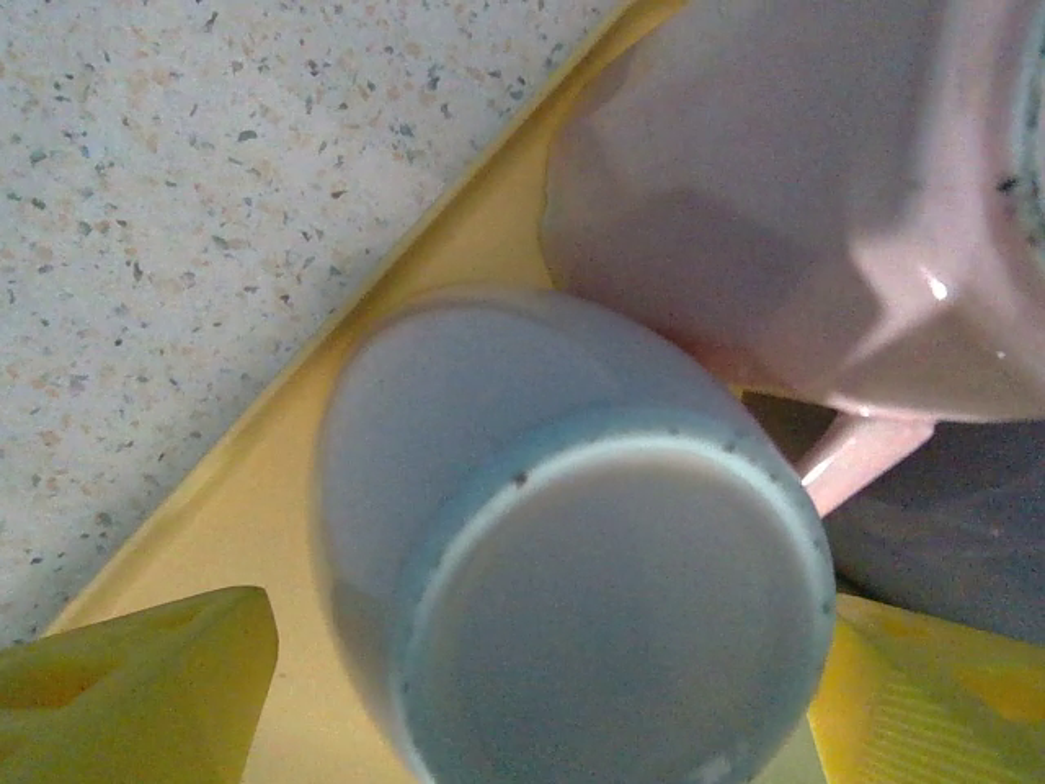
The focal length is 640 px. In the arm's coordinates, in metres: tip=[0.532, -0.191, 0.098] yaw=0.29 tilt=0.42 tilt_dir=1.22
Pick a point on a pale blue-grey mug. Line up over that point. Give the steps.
Pale blue-grey mug: at (570, 570)
Where the gripper would land: (531, 624)
Error right in the image ≈ -0.003 m
Error up in the image ≈ 0.020 m
Image right, in the arm's axes = (cos(yaw), sin(yaw)) = (cos(0.29), sin(0.29)) = (0.958, 0.286)
Image up, in the arm's axes = (-sin(yaw), cos(yaw)) = (-0.286, 0.958)
Move = error right × image right + error up × image up = -0.003 × (0.958, 0.286) + 0.020 × (-0.286, 0.958) = (-0.009, 0.018) m
Target = tip + move = (0.532, -0.191) + (-0.009, 0.018) = (0.523, -0.173) m
Distance to move = √((-0.009)² + 0.018²) = 0.02012 m
Lined up before moving (within 0.02 m)? 0.02012 ≥ 0.02, so no
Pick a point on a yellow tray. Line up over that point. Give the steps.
Yellow tray: at (245, 520)
Where the gripper would land: (531, 624)
Error right in the image ≈ -0.052 m
Error up in the image ≈ -0.007 m (as if seen from straight overhead; perspective puts the point's pixel above the landing spot)
Image right, in the arm's axes = (cos(yaw), sin(yaw)) = (cos(0.29), sin(0.29)) = (0.958, 0.286)
Image up, in the arm's axes = (-sin(yaw), cos(yaw)) = (-0.286, 0.958)
Move = error right × image right + error up × image up = -0.052 × (0.958, 0.286) + (-0.007) × (-0.286, 0.958) = (-0.048, -0.022) m
Target = tip + move = (0.532, -0.191) + (-0.048, -0.022) = (0.484, -0.213) m
Distance to move = √((-0.048)² + (-0.022)²) = 0.053 m
Lined up before moving (within 0.02 m)? 0.053 ≥ 0.02, so no
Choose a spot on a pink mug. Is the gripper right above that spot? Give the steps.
Pink mug: at (784, 196)
Where the gripper would land: (531, 624)
Error right in the image ≈ 0.027 m
Error up in the image ≈ 0.059 m
Image right, in the arm's axes = (cos(yaw), sin(yaw)) = (cos(0.29), sin(0.29)) = (0.958, 0.286)
Image up, in the arm's axes = (-sin(yaw), cos(yaw)) = (-0.286, 0.958)
Move = error right × image right + error up × image up = 0.027 × (0.958, 0.286) + 0.059 × (-0.286, 0.958) = (0.009, 0.064) m
Target = tip + move = (0.532, -0.191) + (0.009, 0.064) = (0.541, -0.127) m
Distance to move = √(0.009² + 0.064²) = 0.065 m
Lined up (within 0.02 m)? 0.065 ≥ 0.02, so no
